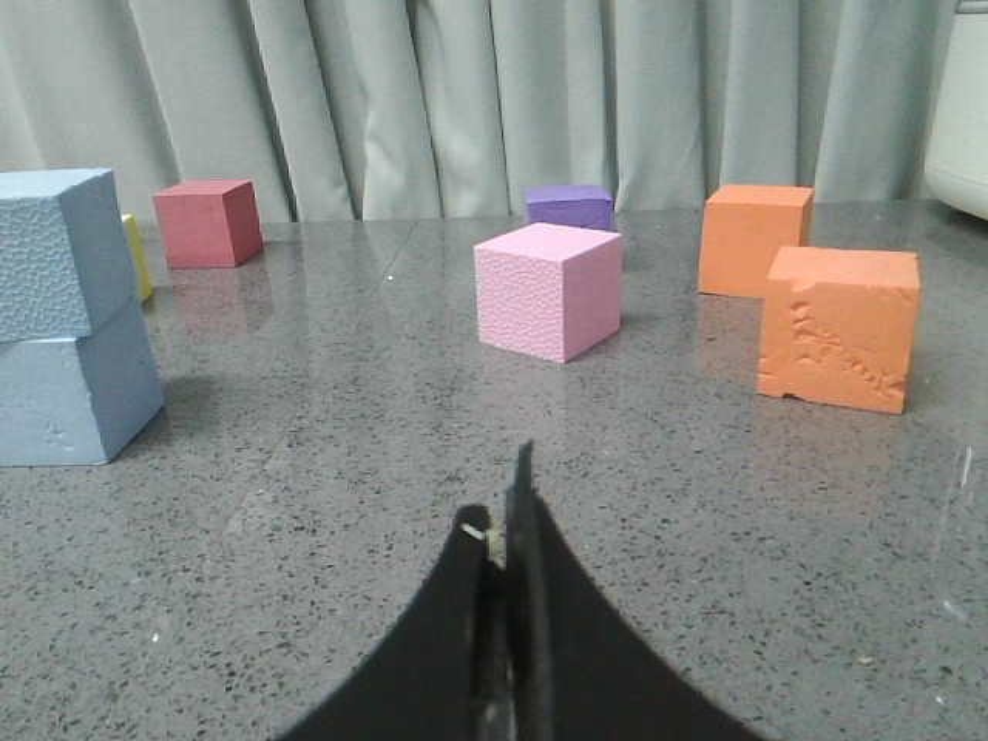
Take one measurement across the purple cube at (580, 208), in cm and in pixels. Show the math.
True span ≈ 5.9 cm
Edge pixels: (527, 208), (612, 208)
Apparent span = 612 − 527 = 85 px
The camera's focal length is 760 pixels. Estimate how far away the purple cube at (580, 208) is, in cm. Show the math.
Distance from the camera = focal length × true span ÷ apparent span = 760 × 5.9 ÷ 85 = 52.8 cm
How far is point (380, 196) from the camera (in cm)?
76.2
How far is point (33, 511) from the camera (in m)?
0.308
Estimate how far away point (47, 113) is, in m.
0.747
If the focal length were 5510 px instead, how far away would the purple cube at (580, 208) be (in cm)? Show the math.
Distance from the camera = focal length × true span ÷ apparent span = 5510 × 5.9 ÷ 85 = 382.5 cm
